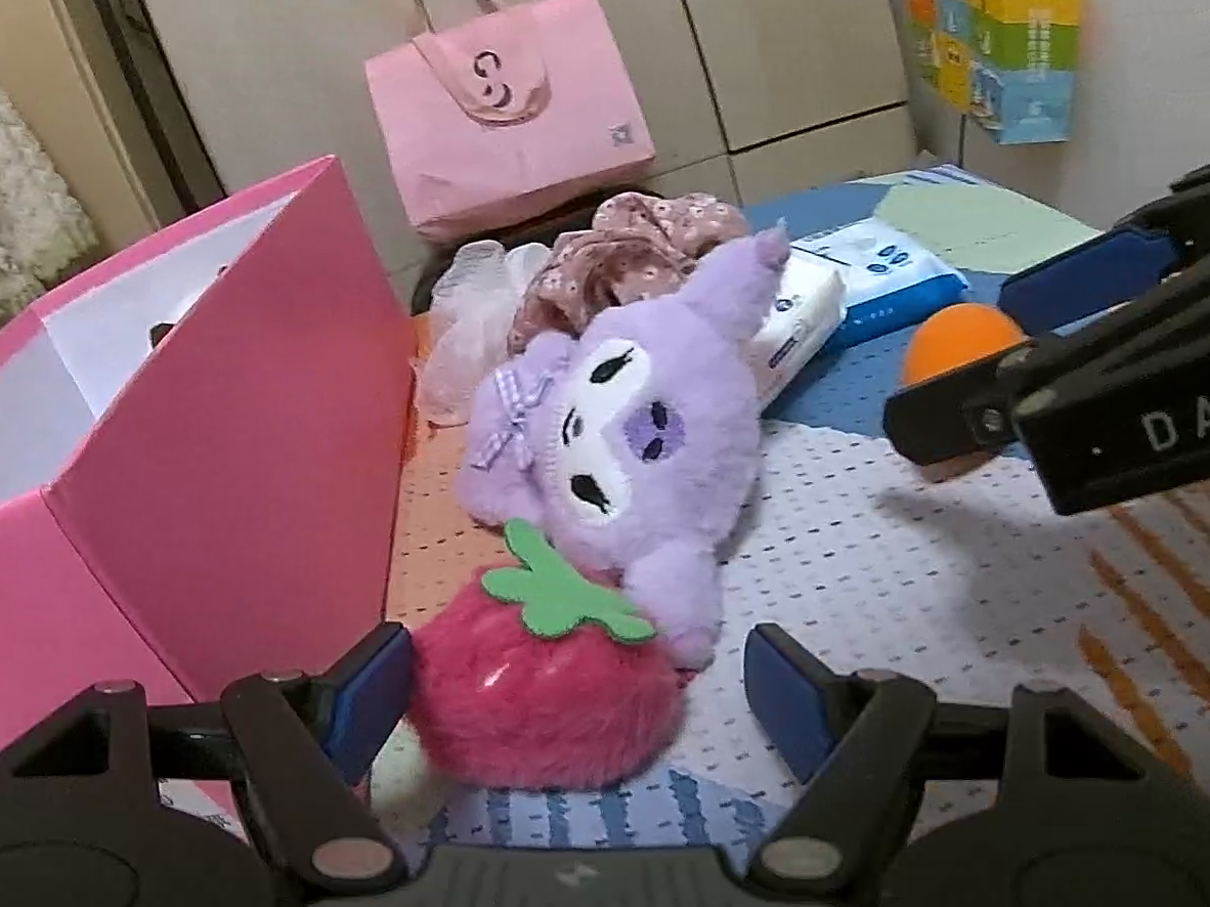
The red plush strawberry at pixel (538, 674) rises four centimetres from the table.
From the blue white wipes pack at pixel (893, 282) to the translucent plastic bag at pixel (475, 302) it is sixteen centimetres.
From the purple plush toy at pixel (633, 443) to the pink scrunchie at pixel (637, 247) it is nine centimetres.
